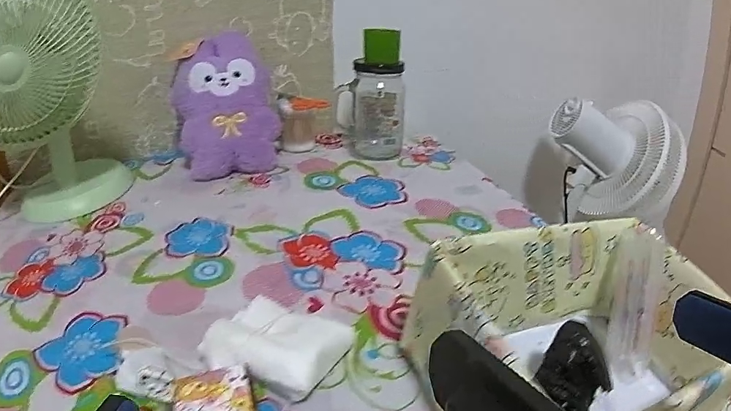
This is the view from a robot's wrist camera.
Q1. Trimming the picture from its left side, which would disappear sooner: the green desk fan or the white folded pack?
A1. The green desk fan.

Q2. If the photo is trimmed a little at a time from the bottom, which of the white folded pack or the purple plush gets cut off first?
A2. The white folded pack.

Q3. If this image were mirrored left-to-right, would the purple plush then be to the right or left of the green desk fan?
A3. Left.

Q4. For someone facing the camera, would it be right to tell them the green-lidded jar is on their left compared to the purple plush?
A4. Yes.

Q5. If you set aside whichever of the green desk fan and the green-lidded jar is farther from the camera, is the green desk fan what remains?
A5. Yes.

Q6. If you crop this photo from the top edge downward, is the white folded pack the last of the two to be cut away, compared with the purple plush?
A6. Yes.

